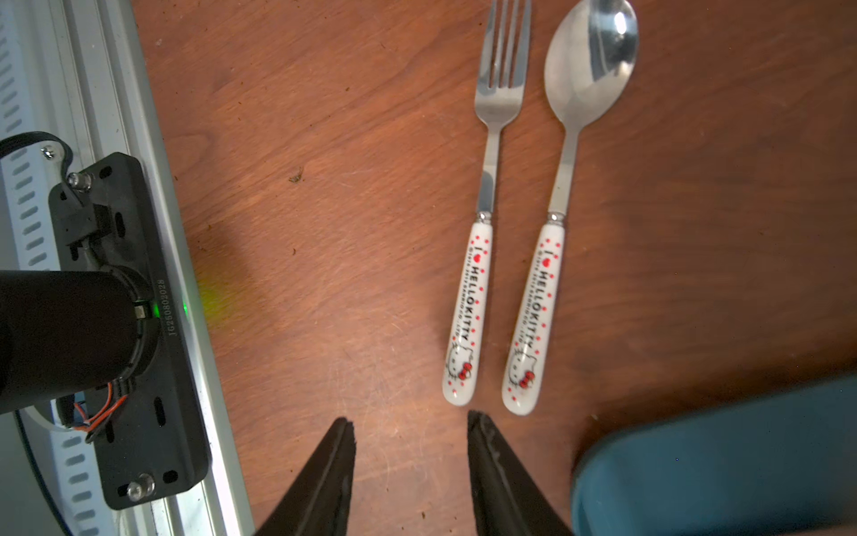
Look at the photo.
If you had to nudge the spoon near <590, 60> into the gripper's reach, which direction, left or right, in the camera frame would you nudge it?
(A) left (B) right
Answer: A
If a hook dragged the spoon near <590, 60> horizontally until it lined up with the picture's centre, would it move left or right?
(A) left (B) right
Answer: A
